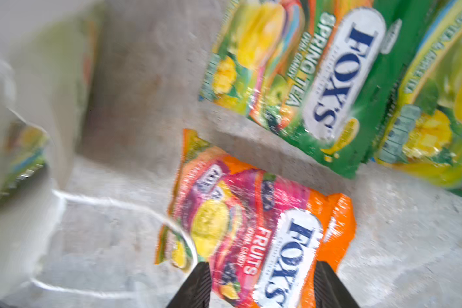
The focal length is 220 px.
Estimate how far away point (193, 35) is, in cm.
23.8
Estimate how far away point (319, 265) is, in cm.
8.5
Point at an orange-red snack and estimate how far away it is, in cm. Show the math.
Position in the image: (262, 225)
Edges: (220, 297), (273, 174)
Size in pixels = √((273 − 220)² + (297 − 174)²) = 134 px
True size ≈ 11.6 cm
Depth = focal length × true size ÷ size in pixels = 220 × 11.6 ÷ 134 = 19.0 cm
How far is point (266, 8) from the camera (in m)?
0.178
